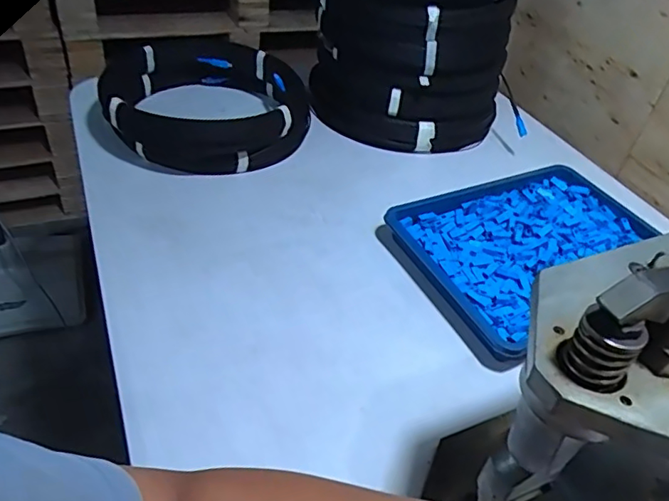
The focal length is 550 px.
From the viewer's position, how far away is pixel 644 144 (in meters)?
0.911

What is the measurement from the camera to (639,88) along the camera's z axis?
0.903 m

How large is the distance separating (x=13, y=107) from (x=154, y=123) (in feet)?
2.976

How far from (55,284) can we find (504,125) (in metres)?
1.133

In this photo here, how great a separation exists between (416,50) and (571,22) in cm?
45.3

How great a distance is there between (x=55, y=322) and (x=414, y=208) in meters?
1.046

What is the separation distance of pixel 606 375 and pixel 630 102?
2.671 ft

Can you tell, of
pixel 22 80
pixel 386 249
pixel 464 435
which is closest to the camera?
pixel 464 435

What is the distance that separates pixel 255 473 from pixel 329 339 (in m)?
0.224

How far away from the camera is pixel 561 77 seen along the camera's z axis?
105.3cm

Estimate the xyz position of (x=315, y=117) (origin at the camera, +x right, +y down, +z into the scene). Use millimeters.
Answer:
(-29, -205, 840)

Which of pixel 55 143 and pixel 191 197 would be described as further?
pixel 55 143

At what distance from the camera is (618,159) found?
3.160ft

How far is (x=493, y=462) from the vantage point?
0.348 metres

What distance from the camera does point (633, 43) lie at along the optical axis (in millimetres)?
889

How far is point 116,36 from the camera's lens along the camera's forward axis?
134.0cm

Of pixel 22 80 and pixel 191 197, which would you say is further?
pixel 22 80

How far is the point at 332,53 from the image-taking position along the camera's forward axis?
812 millimetres

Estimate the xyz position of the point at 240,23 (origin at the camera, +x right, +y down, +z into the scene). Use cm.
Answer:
(-25.8, -62.0, 149.5)

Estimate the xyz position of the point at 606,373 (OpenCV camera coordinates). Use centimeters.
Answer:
(13.5, 6.1, 27.2)

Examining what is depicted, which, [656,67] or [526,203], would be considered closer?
[526,203]

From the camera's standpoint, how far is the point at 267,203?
0.725 m

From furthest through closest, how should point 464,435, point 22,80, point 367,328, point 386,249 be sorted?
point 22,80 > point 386,249 > point 367,328 > point 464,435
